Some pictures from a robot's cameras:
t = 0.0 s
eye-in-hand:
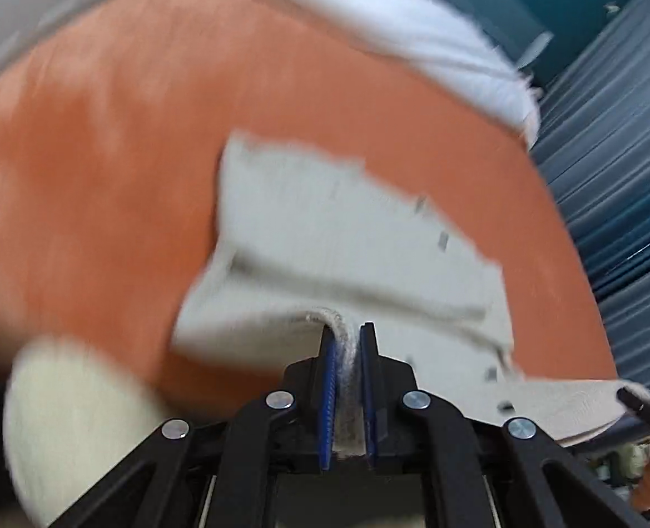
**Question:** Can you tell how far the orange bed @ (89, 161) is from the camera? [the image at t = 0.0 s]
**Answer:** 302 mm.

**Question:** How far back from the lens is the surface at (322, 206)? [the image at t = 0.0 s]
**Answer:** 437 mm.

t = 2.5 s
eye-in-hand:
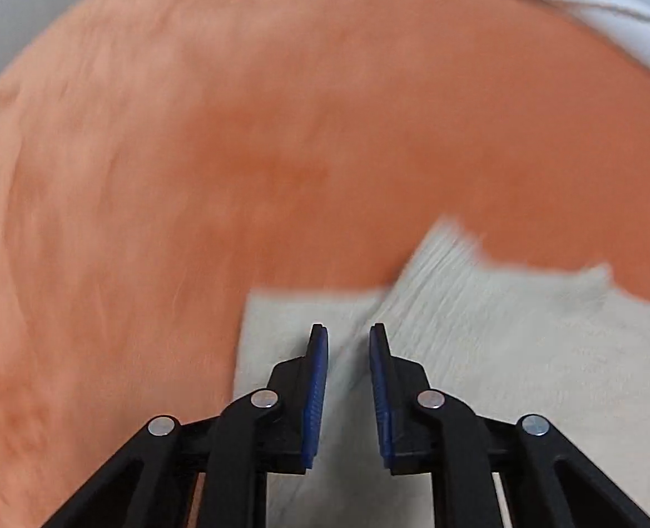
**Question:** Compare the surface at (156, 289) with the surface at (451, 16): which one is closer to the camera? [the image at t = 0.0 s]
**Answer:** The surface at (156, 289).

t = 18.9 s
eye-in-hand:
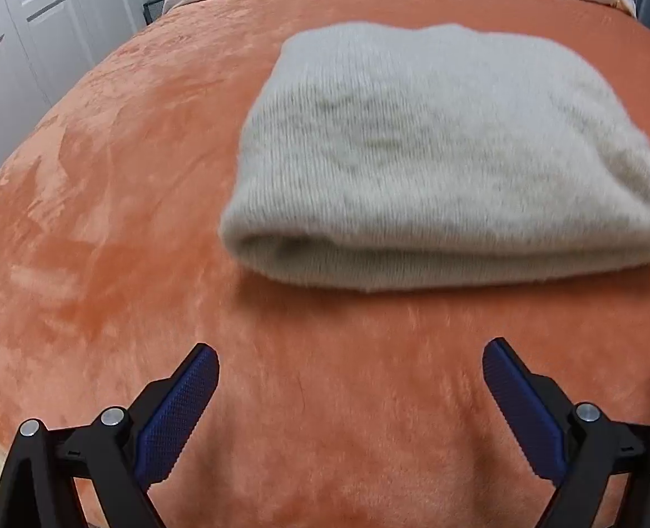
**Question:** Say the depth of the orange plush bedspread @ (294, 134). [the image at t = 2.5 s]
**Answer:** 196 mm.

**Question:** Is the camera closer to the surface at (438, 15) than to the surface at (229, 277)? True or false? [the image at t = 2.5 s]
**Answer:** False.

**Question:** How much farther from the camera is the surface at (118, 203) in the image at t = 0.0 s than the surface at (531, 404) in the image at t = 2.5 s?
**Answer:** 161 mm.

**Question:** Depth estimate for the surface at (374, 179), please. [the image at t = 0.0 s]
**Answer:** 552 mm.

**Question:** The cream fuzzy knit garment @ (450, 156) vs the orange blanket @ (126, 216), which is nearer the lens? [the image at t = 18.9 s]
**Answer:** The cream fuzzy knit garment.

